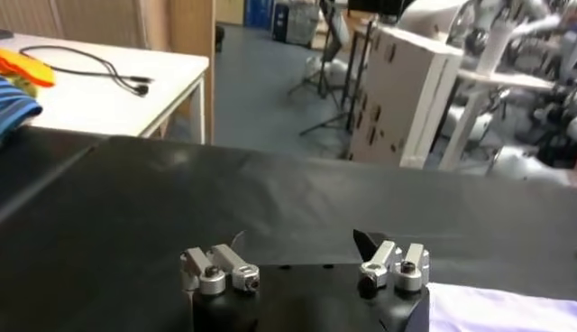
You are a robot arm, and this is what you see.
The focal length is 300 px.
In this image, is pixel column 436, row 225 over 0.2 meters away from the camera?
yes

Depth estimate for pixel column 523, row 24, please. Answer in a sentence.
The camera sees pixel column 523, row 24 at a depth of 2.1 meters.

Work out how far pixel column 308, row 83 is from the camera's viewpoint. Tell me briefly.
The camera depth at pixel column 308, row 83 is 3.6 meters.

